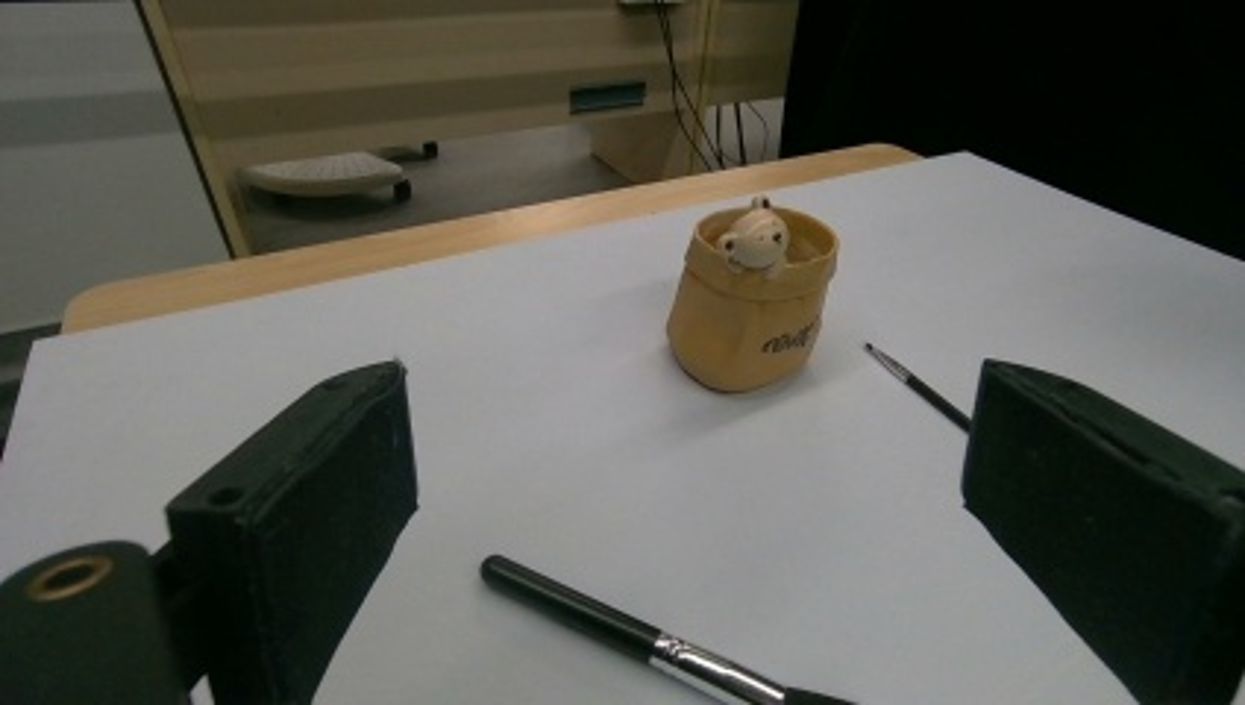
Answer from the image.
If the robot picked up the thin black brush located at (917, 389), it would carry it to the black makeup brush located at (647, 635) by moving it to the left in the frame.
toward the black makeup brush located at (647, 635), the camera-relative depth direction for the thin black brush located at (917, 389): closer
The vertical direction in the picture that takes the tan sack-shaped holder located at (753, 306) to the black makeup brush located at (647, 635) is down.
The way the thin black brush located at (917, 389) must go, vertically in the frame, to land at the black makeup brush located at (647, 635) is down.
